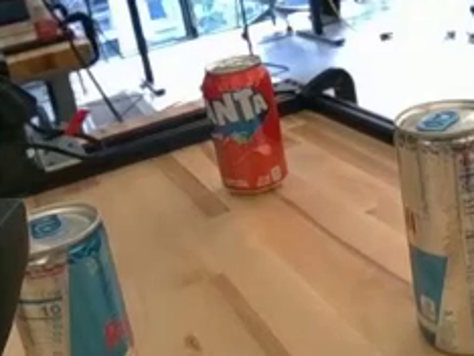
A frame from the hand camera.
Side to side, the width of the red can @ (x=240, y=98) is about 6.2 cm.
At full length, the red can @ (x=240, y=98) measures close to 12.6 cm.
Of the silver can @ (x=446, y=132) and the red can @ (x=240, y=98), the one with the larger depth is the red can.
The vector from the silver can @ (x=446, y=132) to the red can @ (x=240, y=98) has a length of 28.9 cm.
